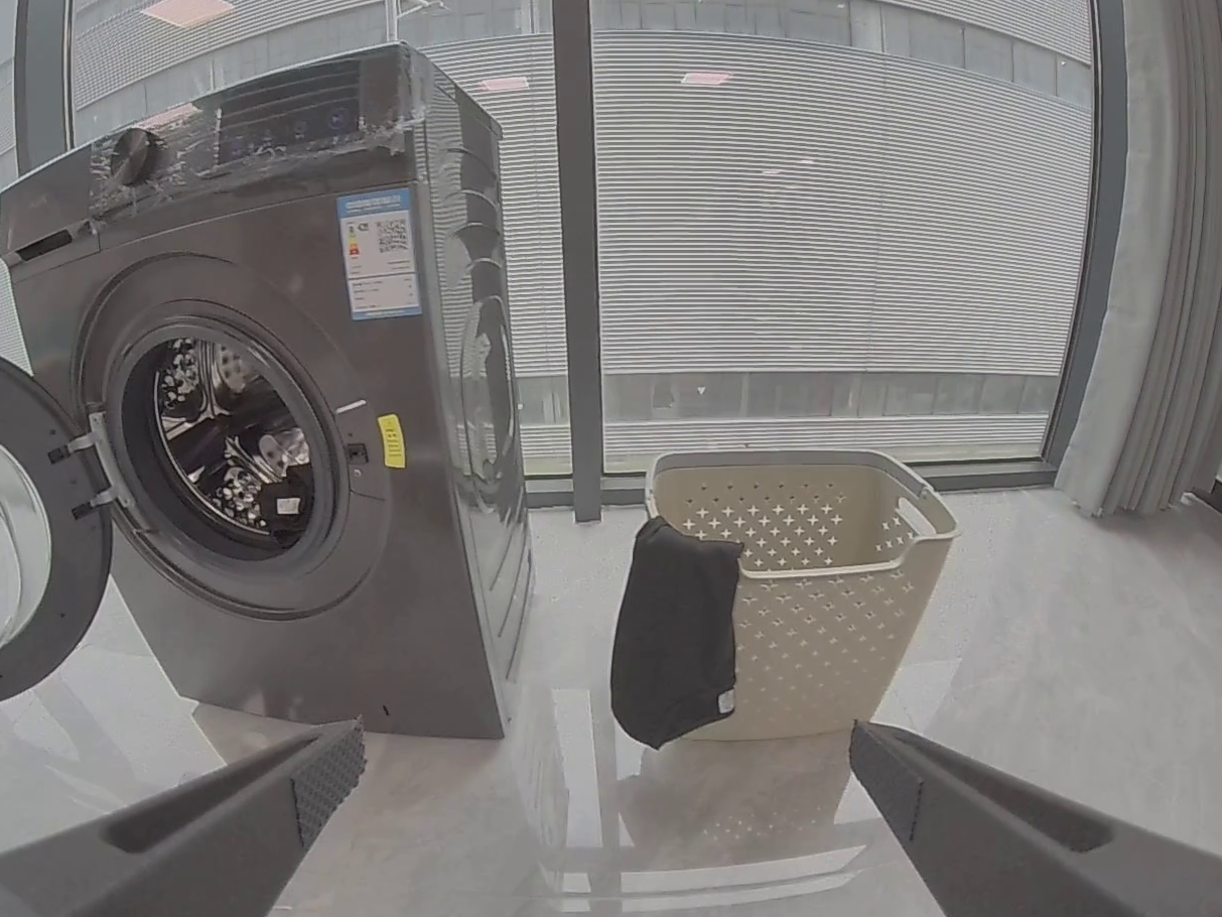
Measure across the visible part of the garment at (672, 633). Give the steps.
Actual size ≈ 13.5 cm
Edge pixels: (616, 629), (734, 638)
Apparent size = √((734 − 616)² + (638 − 629)²) = 118 px
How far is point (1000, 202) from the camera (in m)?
1.06
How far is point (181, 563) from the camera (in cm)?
58.0
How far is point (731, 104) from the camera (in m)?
1.00
